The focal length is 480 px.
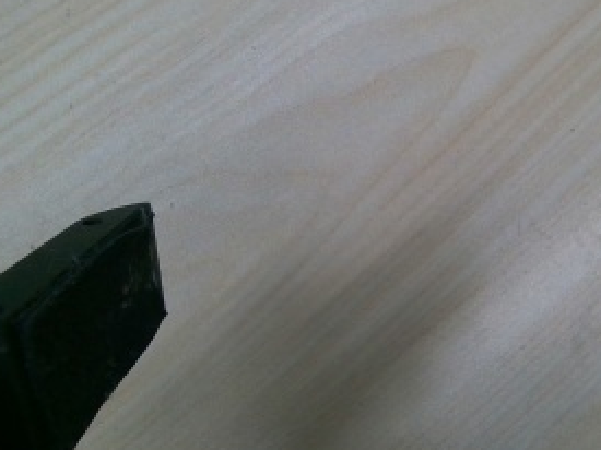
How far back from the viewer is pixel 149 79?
5.63 inches

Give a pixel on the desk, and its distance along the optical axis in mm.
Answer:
(357, 123), 139 mm

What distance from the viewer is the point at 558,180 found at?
0.135 meters

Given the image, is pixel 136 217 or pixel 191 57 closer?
pixel 136 217

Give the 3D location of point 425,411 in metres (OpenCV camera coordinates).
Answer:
(0.036, 0.054, 0.132)

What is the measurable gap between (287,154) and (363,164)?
0.074 feet

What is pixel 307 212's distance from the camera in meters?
0.138

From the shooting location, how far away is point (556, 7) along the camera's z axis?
139mm

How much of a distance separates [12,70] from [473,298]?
148 millimetres

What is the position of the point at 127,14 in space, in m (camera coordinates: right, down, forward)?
(-0.050, -0.062, 0.145)

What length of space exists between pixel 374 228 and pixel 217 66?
0.066 m

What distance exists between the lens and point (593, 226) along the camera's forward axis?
0.439 ft

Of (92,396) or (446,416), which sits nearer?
(92,396)

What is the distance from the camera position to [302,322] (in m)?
0.136

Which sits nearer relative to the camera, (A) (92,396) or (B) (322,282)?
(A) (92,396)

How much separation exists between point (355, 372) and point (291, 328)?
0.022 metres

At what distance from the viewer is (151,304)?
0.299ft

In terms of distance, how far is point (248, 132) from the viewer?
0.141 metres
